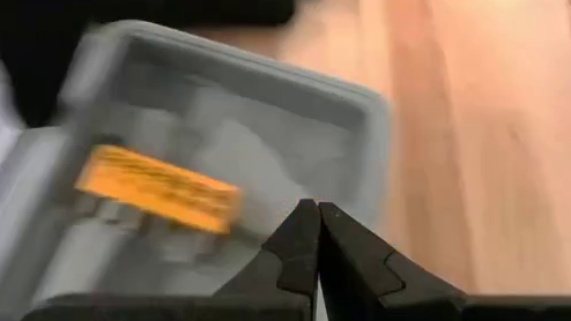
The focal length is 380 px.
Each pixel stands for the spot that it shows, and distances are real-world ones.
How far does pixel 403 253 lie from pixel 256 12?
13.3cm

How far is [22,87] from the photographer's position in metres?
0.11

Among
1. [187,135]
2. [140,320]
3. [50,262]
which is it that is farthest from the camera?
[187,135]

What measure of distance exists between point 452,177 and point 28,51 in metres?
0.18

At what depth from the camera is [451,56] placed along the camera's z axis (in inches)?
8.11

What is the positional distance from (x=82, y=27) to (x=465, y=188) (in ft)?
0.56

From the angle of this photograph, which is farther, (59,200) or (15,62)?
(59,200)

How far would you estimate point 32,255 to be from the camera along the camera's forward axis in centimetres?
13.0

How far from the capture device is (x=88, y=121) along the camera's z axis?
0.15m

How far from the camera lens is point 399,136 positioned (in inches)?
7.22

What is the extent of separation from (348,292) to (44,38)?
10.6 cm

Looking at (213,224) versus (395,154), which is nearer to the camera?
(213,224)

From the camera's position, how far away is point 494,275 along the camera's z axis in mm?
166

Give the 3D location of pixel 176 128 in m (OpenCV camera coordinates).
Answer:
(-0.047, -0.014, 0.161)

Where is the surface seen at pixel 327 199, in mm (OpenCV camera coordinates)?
(18, 16, 160)

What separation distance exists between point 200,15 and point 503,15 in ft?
0.58

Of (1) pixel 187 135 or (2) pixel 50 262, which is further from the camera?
(1) pixel 187 135

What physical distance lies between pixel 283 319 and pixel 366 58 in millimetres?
181

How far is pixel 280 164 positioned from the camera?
16.2cm

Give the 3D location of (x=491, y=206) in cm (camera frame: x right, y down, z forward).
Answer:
(9.7, 2.1, 17.7)

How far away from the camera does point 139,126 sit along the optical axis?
159mm

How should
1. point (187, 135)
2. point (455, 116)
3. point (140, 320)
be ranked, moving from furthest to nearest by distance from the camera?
point (455, 116), point (187, 135), point (140, 320)

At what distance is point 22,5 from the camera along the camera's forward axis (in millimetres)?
97
